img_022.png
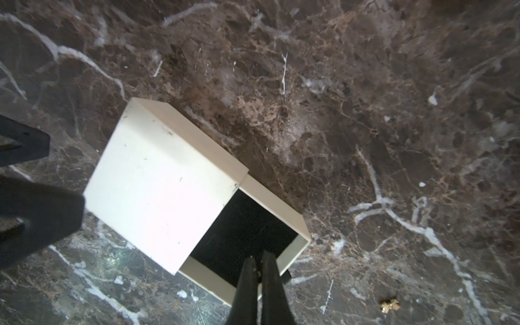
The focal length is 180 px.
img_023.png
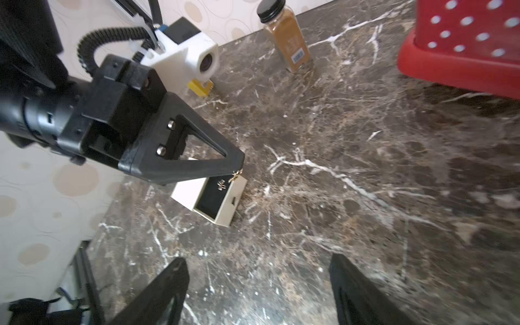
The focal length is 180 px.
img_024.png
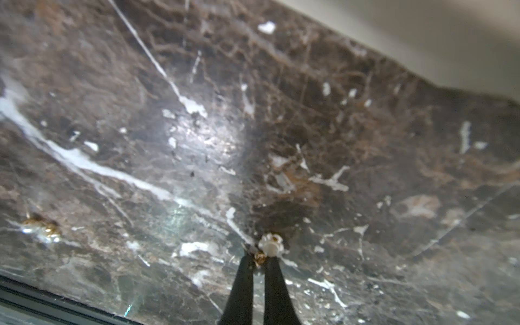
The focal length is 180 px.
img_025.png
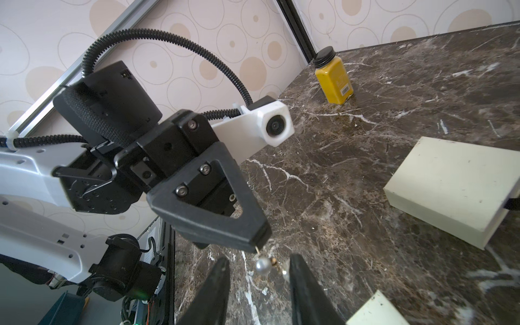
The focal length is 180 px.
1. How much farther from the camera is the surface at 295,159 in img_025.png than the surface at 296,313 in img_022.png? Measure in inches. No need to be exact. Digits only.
9
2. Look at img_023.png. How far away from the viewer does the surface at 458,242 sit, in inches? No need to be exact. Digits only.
6
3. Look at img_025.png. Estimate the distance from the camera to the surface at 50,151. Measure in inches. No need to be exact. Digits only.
7
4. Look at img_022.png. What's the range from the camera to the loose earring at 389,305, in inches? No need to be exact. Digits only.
6
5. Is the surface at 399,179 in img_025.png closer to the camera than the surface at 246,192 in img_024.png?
no
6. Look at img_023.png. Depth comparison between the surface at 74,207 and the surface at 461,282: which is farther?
surface at 74,207
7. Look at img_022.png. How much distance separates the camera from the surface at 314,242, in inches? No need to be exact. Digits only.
6
